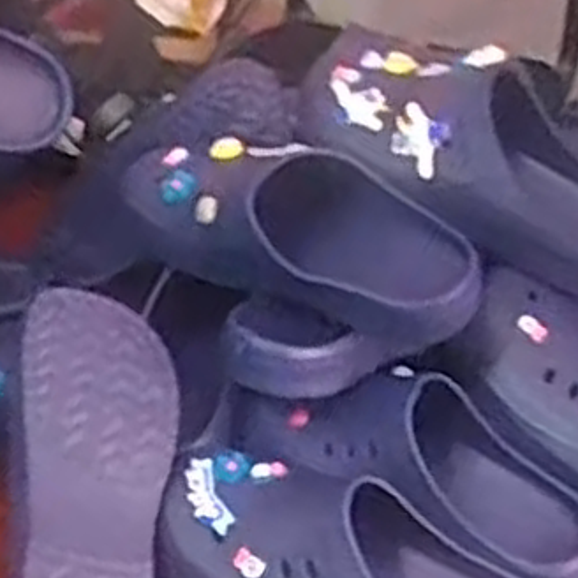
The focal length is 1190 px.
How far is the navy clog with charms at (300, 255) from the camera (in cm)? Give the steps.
Endpoints: (122, 170), (479, 307)
Physical size ≈ 27.9 cm
Size in the image = sqrt((479 - 122)^2 + (307 - 170)^2) = 382 px
Depth = focal length * physical size / size in the image = 1190 * 27.9 / 382 = 86.9 cm
